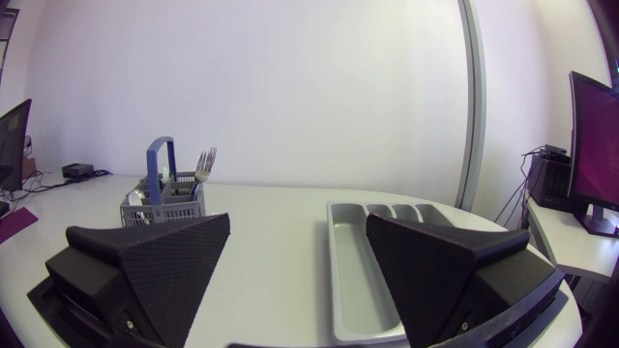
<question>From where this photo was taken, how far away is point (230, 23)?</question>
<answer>Roughly 0.690m</answer>
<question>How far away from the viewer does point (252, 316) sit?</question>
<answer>Roughly 0.238m</answer>
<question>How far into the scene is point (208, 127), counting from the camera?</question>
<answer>Roughly 0.778m</answer>
